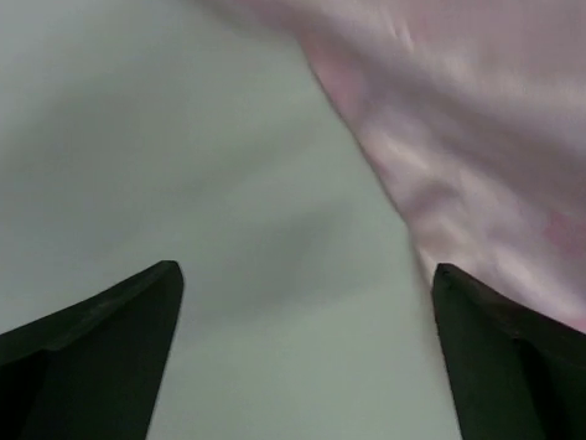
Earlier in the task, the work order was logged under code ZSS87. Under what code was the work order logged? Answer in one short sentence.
The work order was logged under code ZSS87.
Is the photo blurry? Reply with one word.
Yes
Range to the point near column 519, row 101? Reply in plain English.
Depth: 17.9 cm.
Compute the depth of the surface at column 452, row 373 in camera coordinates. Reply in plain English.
Looks like 12.6 cm.
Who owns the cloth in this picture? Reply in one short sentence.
The photo can't show who owns the cloth.
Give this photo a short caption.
Pinkish fabric on a pale surface
